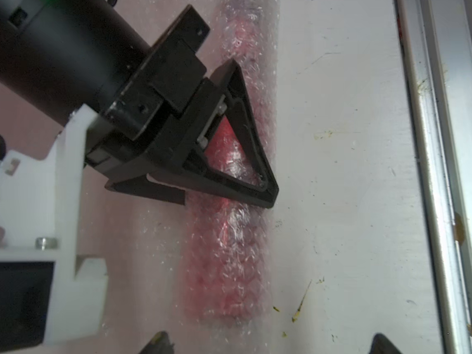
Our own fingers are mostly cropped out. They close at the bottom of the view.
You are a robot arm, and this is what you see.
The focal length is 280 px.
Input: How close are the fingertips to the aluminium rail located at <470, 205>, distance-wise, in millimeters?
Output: 167 mm from the fingertips.
